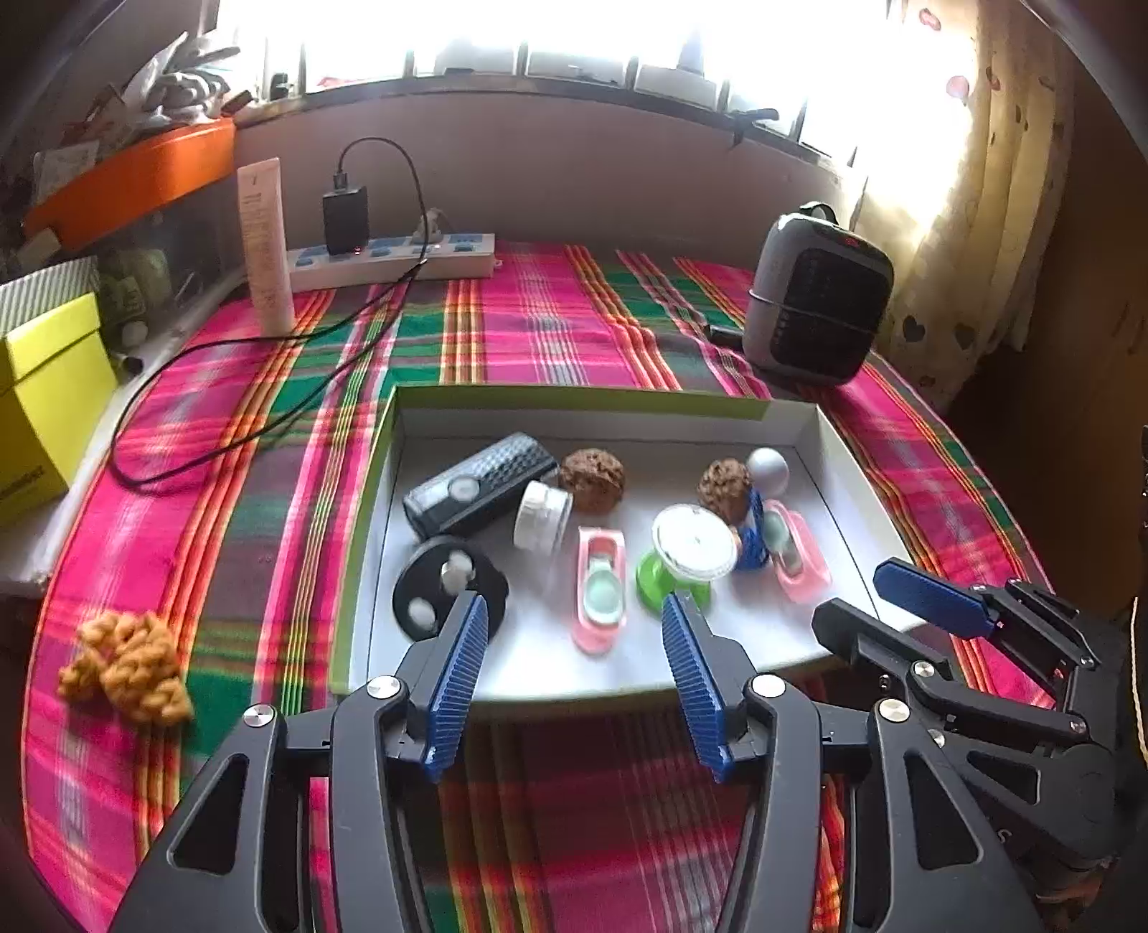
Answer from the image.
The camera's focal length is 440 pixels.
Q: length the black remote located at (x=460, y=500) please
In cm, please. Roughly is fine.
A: 7
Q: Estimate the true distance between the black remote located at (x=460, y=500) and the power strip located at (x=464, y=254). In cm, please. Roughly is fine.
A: 30
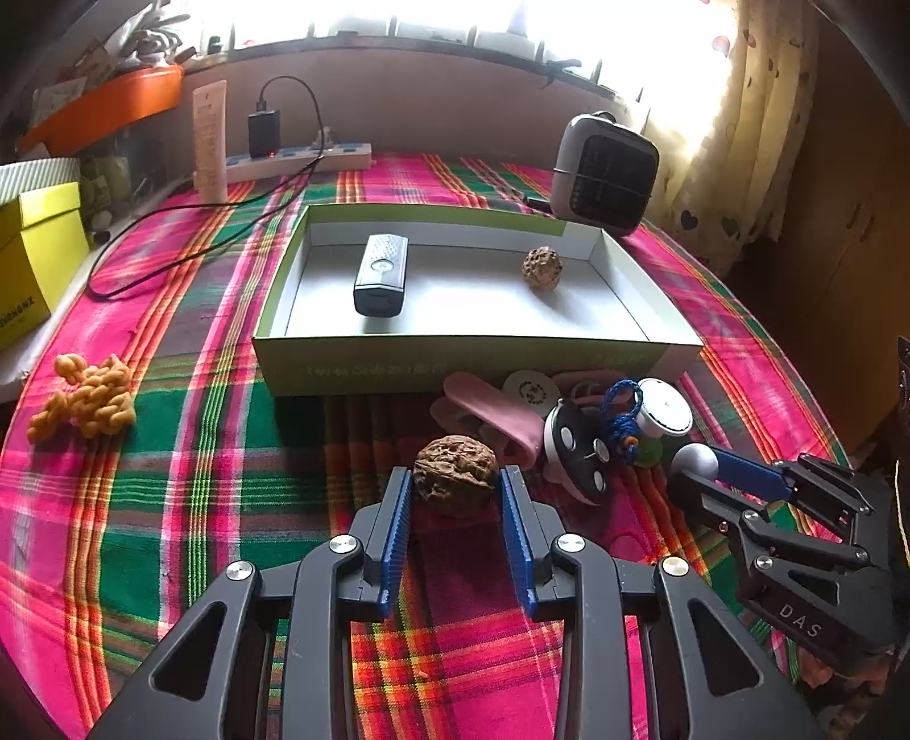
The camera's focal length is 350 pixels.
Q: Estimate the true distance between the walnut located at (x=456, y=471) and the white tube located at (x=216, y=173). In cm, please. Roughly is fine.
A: 38
